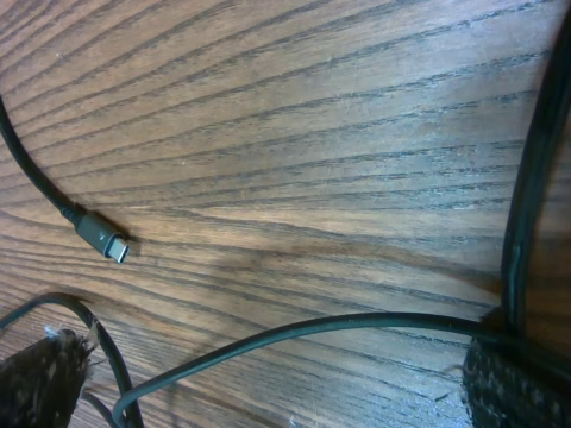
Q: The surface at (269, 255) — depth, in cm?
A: It's 12.3 centimeters away.
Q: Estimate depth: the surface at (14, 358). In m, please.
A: It's about 0.074 meters away.
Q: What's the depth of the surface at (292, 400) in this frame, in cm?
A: Roughly 12.9 centimeters.
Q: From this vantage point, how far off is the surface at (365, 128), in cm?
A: 10.0 centimeters, roughly.
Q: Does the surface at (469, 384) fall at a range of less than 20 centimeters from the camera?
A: yes
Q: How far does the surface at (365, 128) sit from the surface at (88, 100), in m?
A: Estimated: 0.114 meters.
